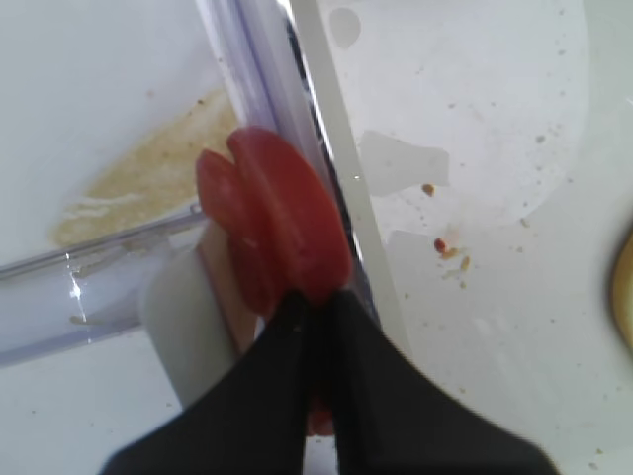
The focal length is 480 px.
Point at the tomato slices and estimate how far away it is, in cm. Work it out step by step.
Position in the image: (272, 223)
Edge pixels: (234, 130), (311, 300)
Apparent size = sqrt((311 - 234)^2 + (300 - 130)^2) = 187 px
True size ≈ 4.8 cm
Distance = focal length * true size / apparent size = 480 * 4.8 / 187 = 12.3 cm
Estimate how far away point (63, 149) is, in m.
0.151
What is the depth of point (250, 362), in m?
0.083
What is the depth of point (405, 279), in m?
0.168
